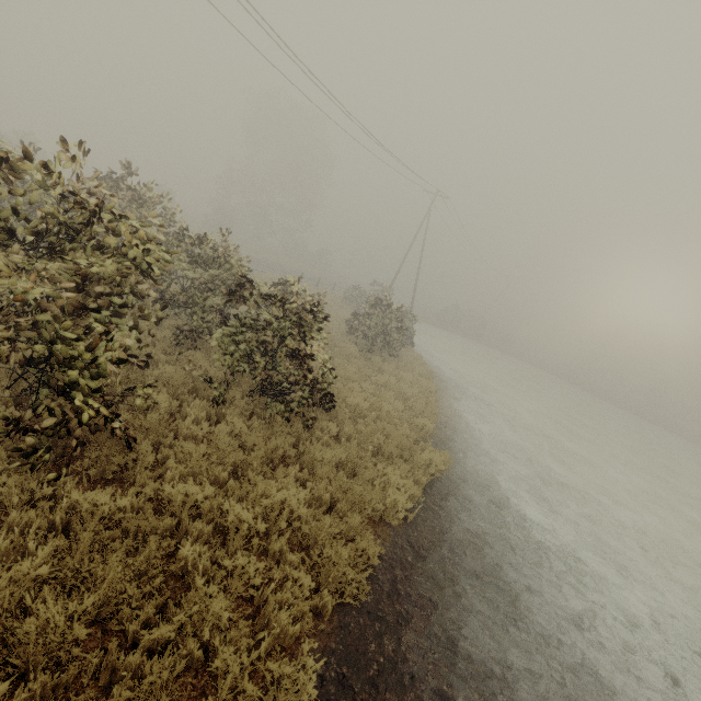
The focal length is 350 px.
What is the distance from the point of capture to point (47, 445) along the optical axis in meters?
4.04

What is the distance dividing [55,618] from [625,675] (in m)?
7.79

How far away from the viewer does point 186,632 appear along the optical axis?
141 inches

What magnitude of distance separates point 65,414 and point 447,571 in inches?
241

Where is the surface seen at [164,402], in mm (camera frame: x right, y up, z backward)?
(-3472, -973, -6555)

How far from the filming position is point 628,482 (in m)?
16.1

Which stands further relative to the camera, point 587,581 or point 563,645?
point 587,581

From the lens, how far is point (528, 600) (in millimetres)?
6109

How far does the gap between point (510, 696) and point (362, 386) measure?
26.5 feet

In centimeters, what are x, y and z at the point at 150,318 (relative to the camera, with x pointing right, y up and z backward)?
(-297, 48, -520)

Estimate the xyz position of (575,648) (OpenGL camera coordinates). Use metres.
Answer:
(3.56, -4.73, -5.55)

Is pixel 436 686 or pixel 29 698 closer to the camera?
pixel 29 698

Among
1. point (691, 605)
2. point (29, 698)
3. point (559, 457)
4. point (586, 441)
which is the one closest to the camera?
point (29, 698)

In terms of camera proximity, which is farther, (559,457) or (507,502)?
(559,457)

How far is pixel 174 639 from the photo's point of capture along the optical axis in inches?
129

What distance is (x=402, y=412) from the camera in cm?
1136

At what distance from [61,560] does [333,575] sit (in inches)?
118

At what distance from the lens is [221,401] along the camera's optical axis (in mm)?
6871

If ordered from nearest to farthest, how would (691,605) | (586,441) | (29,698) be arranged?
1. (29,698)
2. (691,605)
3. (586,441)

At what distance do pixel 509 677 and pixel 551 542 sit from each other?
176 inches

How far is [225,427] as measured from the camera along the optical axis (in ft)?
21.1

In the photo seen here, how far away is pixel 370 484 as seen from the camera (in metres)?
6.79
